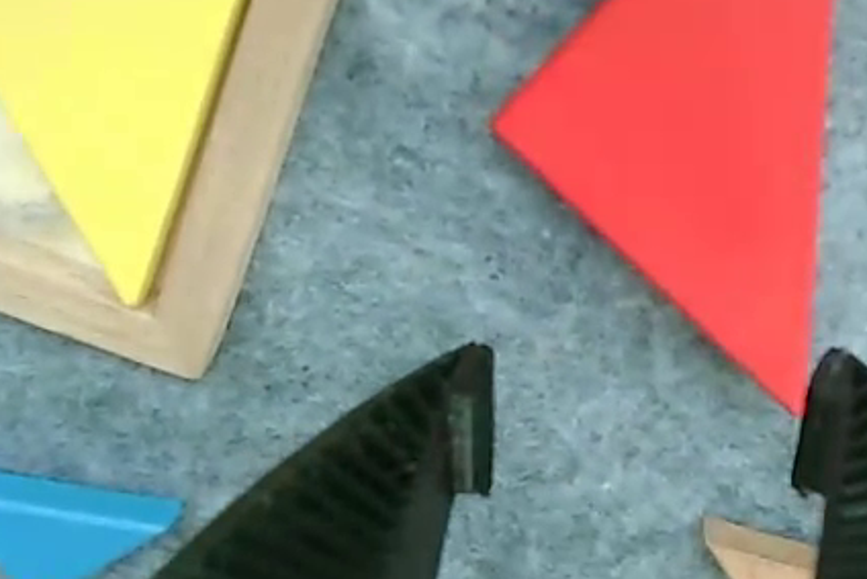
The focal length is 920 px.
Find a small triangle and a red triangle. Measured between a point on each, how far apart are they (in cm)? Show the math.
Small triangle: at (54, 535), depth ≈ 17.0 cm
Red triangle: at (673, 121), depth ≈ 13.4 cm
Difference in the image plane ≈ 13.2 cm
Depth difference = 17.0 - 13.4 = 3.6 cm
Distance = √(difference in the image plane² + depth difference²) = √(13.2² + 3.6²) = 13.7 cm
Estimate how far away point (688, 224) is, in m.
0.139
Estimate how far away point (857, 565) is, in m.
0.087
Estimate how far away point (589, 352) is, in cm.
16.1
